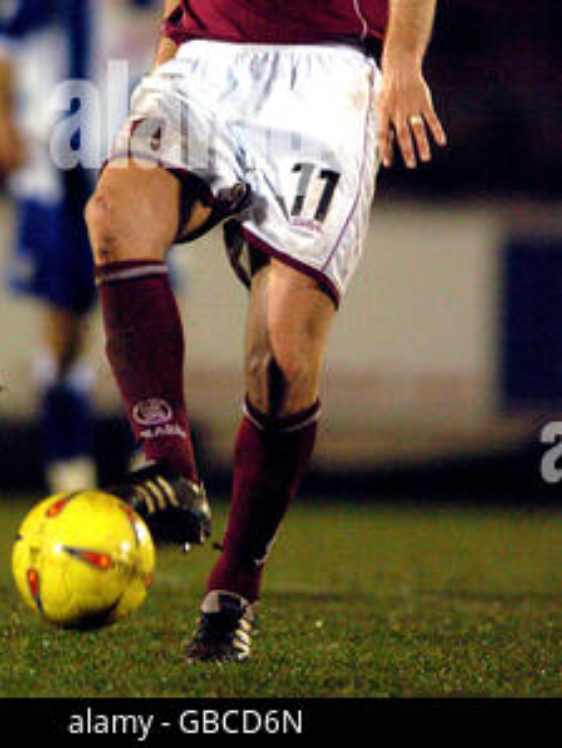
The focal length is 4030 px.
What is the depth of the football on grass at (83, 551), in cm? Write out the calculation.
Opposite edges: (10, 559), (156, 559)
True size: about 30.2 cm
Apparent size = 156 - 10 = 146 px
Distance = focal length * true size / apparent size = 4030 * 30.2 / 146 = 833.6 cm
